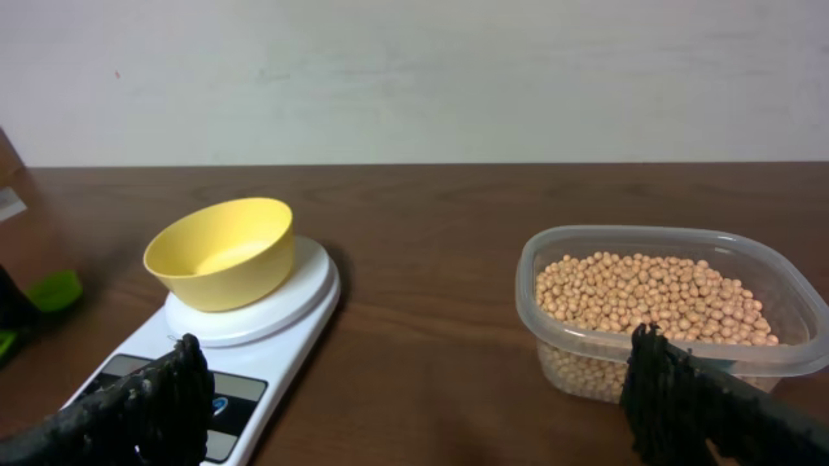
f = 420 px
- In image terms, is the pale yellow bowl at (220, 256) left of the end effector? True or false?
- true
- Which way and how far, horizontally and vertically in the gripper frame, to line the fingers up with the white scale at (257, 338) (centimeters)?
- Move 11.4cm left and 12.8cm down.
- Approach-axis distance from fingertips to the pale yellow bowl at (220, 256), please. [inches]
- 10.4in from the fingertips.
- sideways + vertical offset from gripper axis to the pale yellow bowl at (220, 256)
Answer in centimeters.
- It's 17.4cm left and 10.9cm down.
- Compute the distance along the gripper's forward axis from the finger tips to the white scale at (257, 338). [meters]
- Something like 0.174m.
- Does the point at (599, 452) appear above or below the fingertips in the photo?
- The point at (599, 452) appears below the fingertips in the photo.
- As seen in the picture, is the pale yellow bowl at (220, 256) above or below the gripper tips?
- In the picture, the pale yellow bowl at (220, 256) is above the gripper tips.
